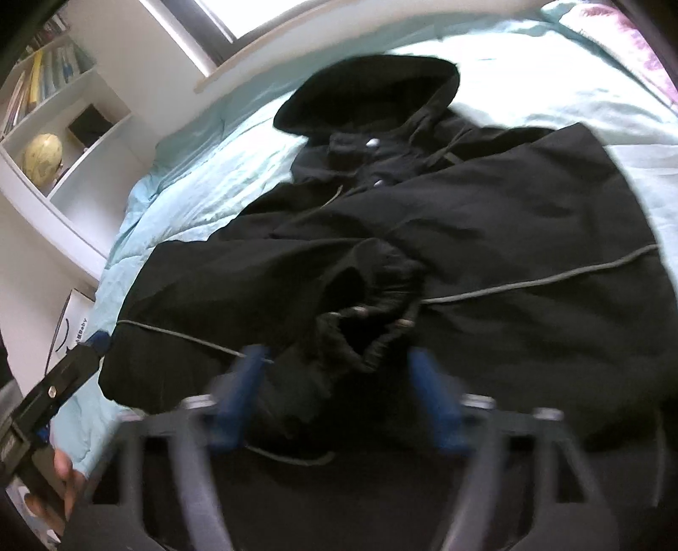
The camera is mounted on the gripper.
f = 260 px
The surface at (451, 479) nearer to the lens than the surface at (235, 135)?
yes
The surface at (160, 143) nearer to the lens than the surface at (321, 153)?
no
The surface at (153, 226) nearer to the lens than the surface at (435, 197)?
no
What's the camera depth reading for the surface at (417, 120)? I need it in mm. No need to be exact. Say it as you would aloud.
two hundred forty-three millimetres
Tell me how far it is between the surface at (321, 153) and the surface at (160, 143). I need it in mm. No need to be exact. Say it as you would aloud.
one thousand seventy-one millimetres
